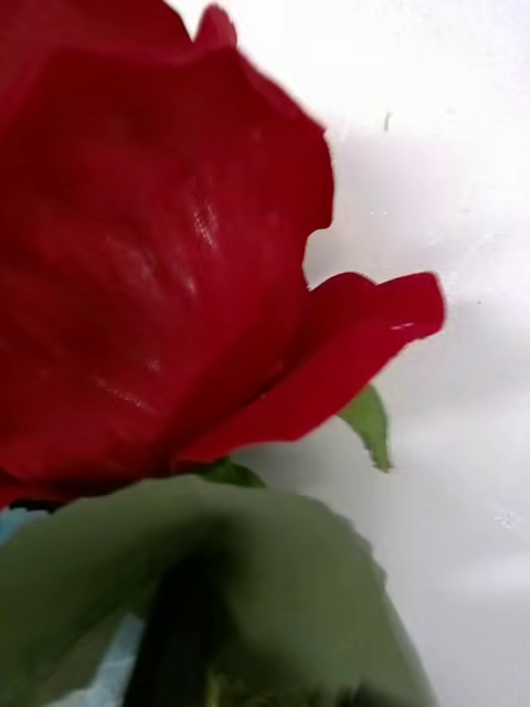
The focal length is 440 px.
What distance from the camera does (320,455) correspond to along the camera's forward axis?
95 millimetres

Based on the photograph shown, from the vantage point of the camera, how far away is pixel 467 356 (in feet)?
0.283

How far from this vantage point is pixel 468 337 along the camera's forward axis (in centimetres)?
8.6

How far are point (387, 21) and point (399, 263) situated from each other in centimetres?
4.4

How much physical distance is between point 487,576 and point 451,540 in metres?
0.011

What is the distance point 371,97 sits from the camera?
81 millimetres

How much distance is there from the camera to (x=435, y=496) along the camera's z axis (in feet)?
0.303

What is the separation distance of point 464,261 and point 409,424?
0.034 meters

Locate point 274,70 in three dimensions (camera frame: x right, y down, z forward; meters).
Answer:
(0.003, -0.055, 0.083)

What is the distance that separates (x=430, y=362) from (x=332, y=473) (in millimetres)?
31

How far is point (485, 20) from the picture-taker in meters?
0.076

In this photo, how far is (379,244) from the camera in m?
0.085

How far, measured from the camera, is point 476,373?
8.7cm

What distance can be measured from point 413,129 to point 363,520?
3.18 inches

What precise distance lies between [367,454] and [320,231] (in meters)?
0.048

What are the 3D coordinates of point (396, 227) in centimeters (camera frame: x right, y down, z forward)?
(2.7, -2.5, 8.4)

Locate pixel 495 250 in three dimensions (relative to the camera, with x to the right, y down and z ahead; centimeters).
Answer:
(4.5, -2.0, 8.2)

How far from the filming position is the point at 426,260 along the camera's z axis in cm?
8.4

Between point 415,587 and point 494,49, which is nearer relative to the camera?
point 494,49
